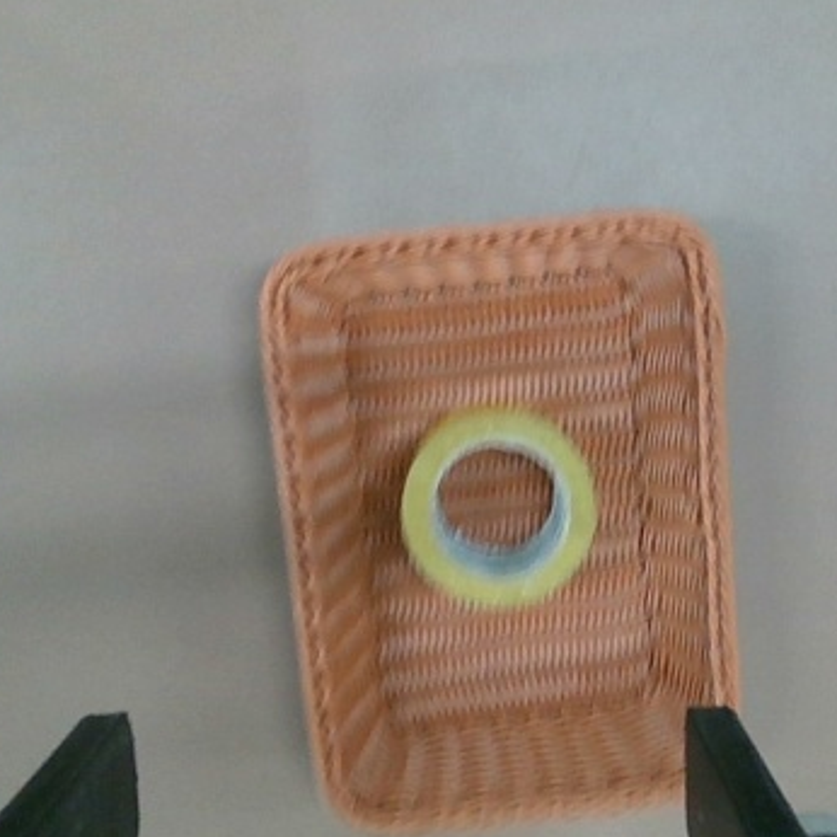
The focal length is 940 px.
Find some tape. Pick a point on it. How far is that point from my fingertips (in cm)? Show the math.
Where the fingertips would meet: pixel (411, 726), depth ≈ 16.4 cm
Tape: pixel (497, 576), depth ≈ 54.7 cm
Forward = object depth - fingertip depth = 54.7 - 16.4 = 38.3 cm
Right of the fingertips ≈ 2.5 cm
Down from the fingertips ≈ 5.2 cm
Straight-line distance = √(forward² + right² + down²) = √(38.3² + 2.5² + 5.2²) = 38.7 cm
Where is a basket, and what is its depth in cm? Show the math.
Position in the image: (458, 714)
Edge pixels: (482, 227), (540, 815)
Apparent span = √((540 - 482)² + (815 - 227)²) = 591 px
Actual span ≈ 33.4 cm
Depth = focal length · actual span / apparent span = 940 · 33.4 / 591 = 53.1 cm
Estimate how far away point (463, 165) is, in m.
0.537
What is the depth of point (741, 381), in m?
0.560
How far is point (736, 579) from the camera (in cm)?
57.8
